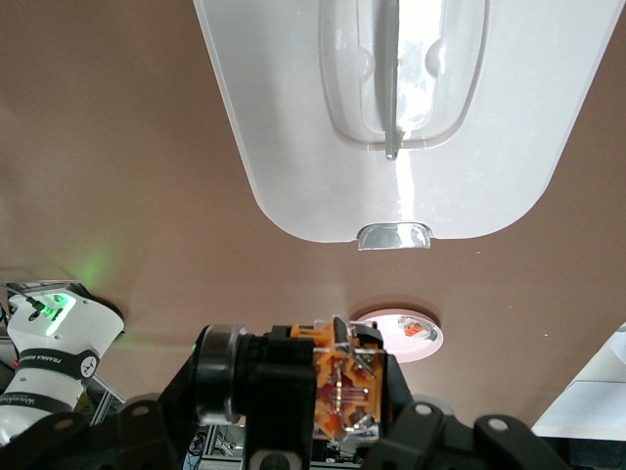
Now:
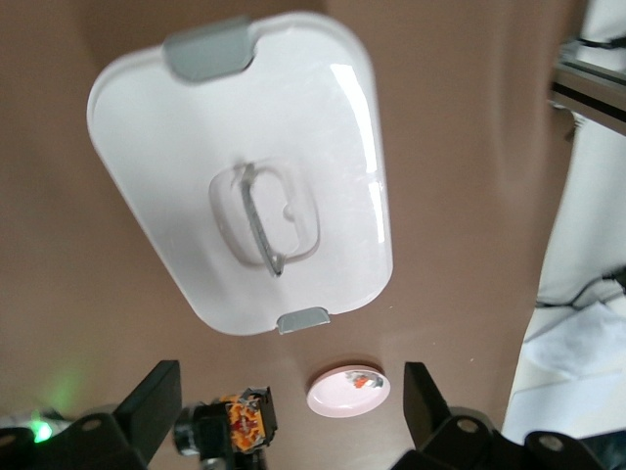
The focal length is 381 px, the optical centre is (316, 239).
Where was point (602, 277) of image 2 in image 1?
out of view
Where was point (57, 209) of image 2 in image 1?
[96, 31]
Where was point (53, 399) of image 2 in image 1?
[82, 275]
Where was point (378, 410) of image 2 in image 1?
[419, 363]
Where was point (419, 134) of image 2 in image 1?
out of view
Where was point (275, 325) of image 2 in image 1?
[354, 237]
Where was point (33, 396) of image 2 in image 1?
[61, 266]
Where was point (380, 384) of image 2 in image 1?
[434, 337]
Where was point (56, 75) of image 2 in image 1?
out of view
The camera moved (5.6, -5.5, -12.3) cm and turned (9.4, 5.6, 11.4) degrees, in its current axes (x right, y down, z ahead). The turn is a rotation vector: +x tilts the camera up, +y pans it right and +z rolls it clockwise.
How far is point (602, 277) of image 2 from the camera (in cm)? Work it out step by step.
In image 1: out of view, so can't triangulate
Depth ≈ 73.3 cm
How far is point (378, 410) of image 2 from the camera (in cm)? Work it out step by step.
In image 1: (419, 363)
Lens distortion: small
Without the rotation = (419, 363) rotated by (-9.4, -5.6, -11.4) degrees = (415, 411)
Shift in x = 415 − 378 = 37 px
Pixels from centre = 415 − 316 = 99 px
Depth = (focal length × move right − pixels from centre × move ahead) ÷ shift = (381 × 5.6 − 99 × (-12.3)) ÷ 37 = (2133.6 − (-1217.7)) ÷ 37 = 3351.3 ÷ 37 = 90.6 cm
